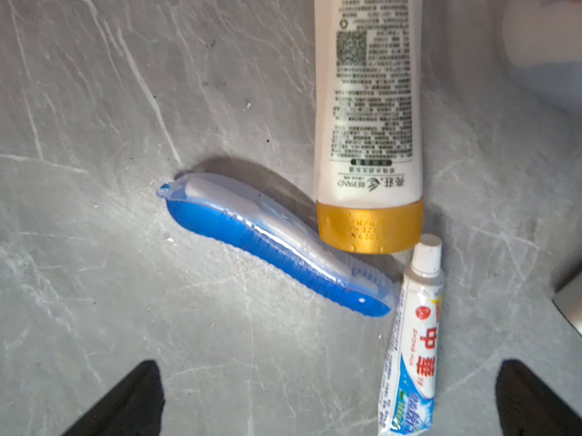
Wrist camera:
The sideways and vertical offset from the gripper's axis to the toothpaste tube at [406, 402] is 35 millimetres right and 84 millimetres down.
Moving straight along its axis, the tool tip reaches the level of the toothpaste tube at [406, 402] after 50 millimetres.
